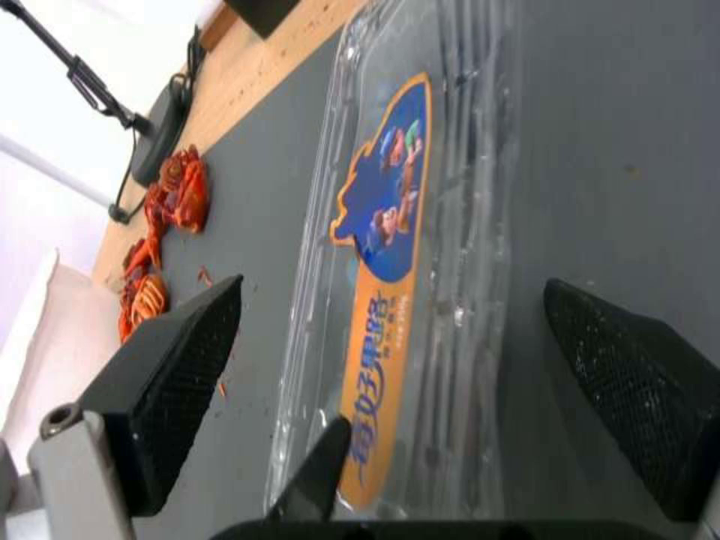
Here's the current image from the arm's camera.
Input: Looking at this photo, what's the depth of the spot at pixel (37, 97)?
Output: 75.8 centimetres
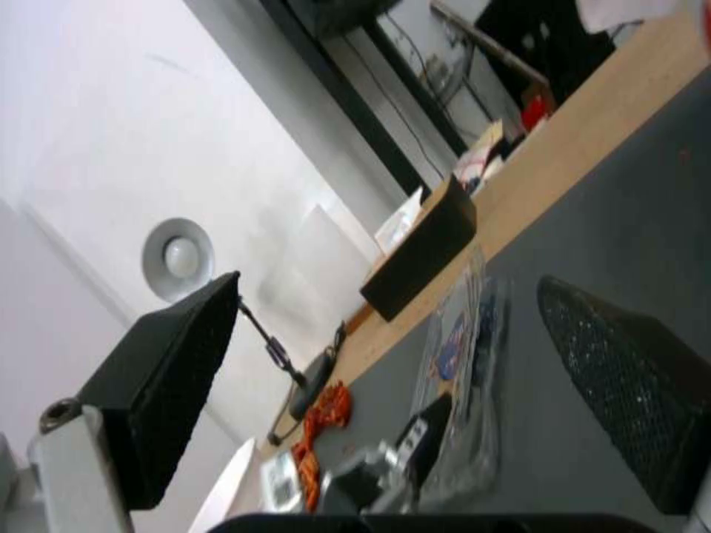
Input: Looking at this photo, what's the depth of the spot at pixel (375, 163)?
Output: 99.8 centimetres
